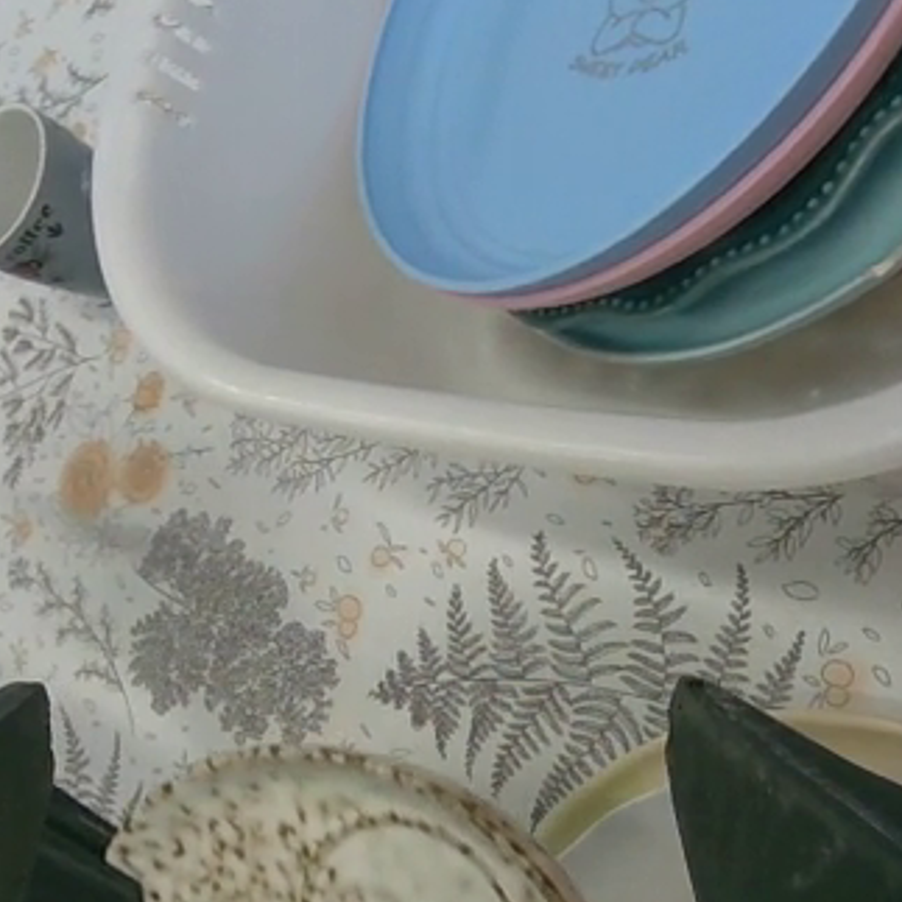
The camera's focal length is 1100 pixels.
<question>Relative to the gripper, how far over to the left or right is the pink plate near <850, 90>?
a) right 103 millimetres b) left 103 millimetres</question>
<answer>a</answer>
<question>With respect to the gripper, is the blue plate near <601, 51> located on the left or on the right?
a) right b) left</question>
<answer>a</answer>
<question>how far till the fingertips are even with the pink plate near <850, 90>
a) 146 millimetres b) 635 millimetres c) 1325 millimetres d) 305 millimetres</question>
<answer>a</answer>
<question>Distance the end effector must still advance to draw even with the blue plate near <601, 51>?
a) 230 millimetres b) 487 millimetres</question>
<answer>a</answer>
